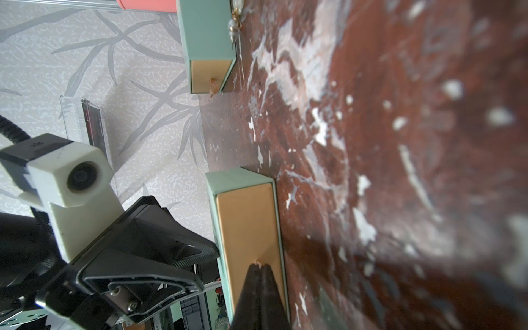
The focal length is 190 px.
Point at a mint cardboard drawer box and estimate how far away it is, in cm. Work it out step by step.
Location: (204, 16)
Opposite edges: (183, 47), (230, 41)
Span in pixels = sqrt((230 - 183)^2 + (47 - 41)^2) = 47 px
True span ≈ 3.4 cm
Depth = focal length * true span / span in pixels = 190 * 3.4 / 47 = 13.7 cm
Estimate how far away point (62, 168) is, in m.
0.11
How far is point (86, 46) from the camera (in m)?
0.63
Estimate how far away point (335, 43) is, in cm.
5.2
